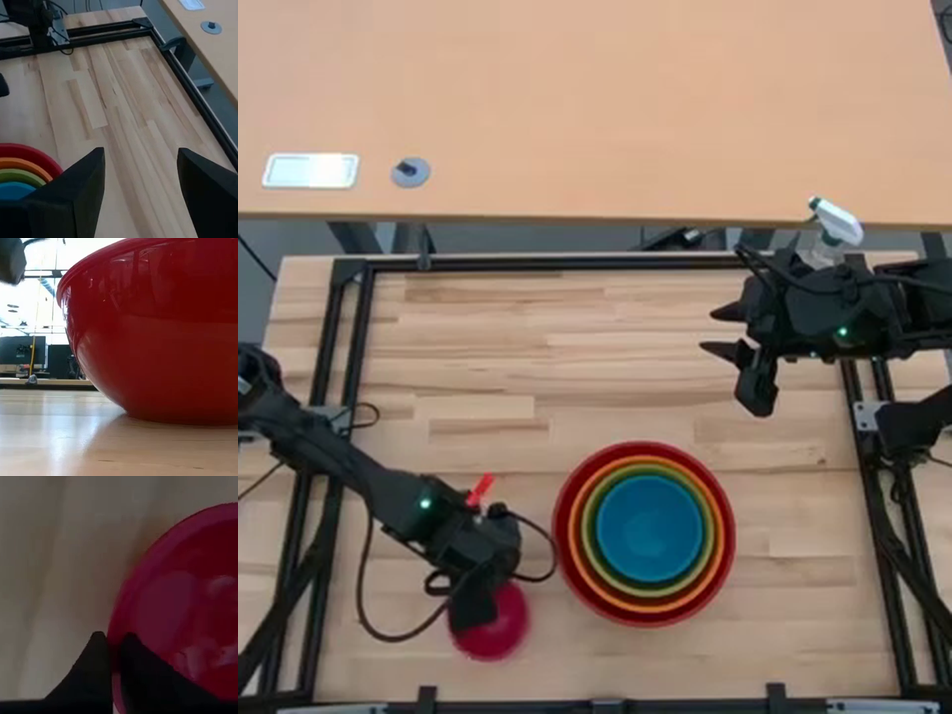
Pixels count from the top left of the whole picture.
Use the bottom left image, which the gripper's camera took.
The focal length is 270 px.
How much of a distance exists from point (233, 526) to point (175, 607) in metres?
0.05

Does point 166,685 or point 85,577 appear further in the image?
point 85,577

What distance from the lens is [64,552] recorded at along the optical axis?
14.7 cm

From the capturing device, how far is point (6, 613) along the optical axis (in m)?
0.14

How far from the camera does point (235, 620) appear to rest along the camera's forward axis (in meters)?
0.15

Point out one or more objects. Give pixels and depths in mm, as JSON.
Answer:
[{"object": "pink bowl", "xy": [218, 604], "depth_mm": 149}]

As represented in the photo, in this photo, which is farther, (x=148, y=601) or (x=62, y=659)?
(x=62, y=659)

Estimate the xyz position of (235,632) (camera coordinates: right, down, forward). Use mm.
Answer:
(64, 21, 153)

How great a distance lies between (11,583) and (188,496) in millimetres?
114

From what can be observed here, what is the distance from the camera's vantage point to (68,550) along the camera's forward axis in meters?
0.15

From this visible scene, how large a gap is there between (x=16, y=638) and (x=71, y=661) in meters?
0.04

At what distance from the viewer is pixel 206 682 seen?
15.1cm

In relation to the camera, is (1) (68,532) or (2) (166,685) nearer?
(2) (166,685)

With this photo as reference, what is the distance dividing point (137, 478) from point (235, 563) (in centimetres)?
7.0

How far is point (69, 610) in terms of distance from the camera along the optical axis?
156mm

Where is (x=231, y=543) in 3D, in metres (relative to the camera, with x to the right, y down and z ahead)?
(0.054, -0.025, 0.134)

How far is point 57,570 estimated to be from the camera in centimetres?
14.8

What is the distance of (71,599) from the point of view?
15.4 centimetres
